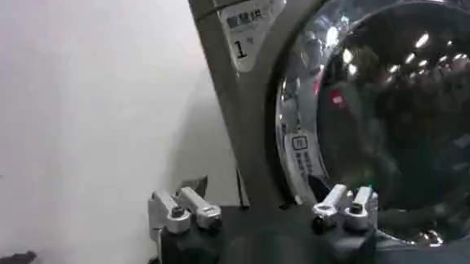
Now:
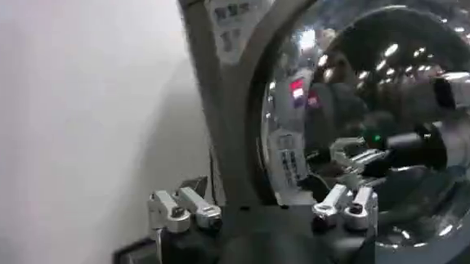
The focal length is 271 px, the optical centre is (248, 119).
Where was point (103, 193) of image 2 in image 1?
[138, 202]
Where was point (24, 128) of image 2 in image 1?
[65, 144]
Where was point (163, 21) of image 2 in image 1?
[185, 34]
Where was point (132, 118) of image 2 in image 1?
[161, 128]
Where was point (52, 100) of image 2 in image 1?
[88, 116]
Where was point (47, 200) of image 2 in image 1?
[89, 210]
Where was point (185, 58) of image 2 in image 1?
[204, 69]
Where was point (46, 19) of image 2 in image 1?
[79, 42]
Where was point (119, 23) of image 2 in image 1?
[144, 40]
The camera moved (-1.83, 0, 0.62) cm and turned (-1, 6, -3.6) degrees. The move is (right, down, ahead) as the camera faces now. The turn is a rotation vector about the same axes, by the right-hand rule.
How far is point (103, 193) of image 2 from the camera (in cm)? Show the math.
Match in image 1: (138, 202)
Lens distortion: small
Without the rotation = (138, 202) rotated by (1, -6, 3.6) degrees = (99, 193)
Shift in x = 99 − 103 = -4 px, too small to triangulate
Depth by eye ≈ 109.3 cm
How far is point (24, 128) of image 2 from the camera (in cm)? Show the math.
Match in image 1: (65, 144)
Lens distortion: small
Without the rotation = (65, 144) rotated by (1, -6, 3.6) degrees = (19, 128)
Shift in x = 19 − 24 = -5 px, too small to triangulate
Depth by eye ≈ 103.7 cm
